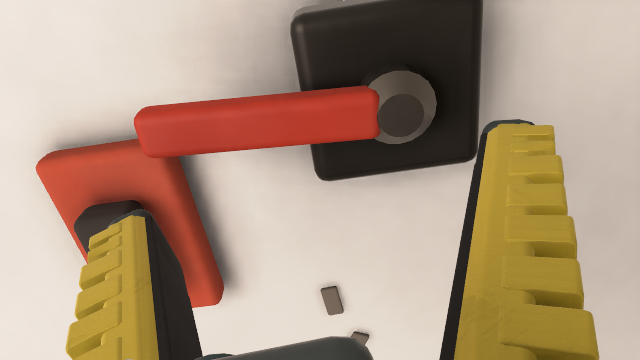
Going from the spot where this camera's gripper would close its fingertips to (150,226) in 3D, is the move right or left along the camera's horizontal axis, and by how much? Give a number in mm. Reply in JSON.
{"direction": "left", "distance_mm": 53}

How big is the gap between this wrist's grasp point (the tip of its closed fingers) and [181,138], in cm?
5.4

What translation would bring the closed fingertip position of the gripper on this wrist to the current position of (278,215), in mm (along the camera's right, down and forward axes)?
(-21, 11, 81)

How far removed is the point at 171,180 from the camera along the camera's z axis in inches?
7.64

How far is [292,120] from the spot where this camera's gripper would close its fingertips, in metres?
0.030

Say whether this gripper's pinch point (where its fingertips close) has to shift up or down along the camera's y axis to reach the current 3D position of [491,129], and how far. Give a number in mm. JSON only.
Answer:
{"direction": "up", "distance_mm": 23}

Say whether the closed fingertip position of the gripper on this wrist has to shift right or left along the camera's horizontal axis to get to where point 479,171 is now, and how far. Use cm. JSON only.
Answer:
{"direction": "right", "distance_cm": 4.2}

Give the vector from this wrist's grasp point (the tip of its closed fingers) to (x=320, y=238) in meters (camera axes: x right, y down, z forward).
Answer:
(0.001, 0.024, 0.089)

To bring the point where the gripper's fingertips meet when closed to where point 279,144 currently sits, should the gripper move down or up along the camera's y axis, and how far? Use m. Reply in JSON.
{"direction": "up", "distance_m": 0.020}

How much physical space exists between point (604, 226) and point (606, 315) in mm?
73

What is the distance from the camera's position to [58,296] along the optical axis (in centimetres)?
25.0

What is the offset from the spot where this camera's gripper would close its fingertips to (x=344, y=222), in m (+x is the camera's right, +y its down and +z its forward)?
(0.014, 0.015, 0.084)

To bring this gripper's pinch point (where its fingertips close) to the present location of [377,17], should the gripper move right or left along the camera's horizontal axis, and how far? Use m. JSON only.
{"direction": "right", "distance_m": 0.021}

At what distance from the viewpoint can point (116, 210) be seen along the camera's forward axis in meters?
0.187

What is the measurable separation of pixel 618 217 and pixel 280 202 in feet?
0.593

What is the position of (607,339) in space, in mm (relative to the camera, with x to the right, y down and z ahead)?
(187, 104, 275)

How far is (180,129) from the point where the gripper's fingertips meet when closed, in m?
0.055

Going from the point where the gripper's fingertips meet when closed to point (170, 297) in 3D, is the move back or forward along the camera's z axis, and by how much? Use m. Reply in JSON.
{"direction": "back", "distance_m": 0.034}

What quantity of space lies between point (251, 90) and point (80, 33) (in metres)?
0.073

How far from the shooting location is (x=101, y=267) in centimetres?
11.4
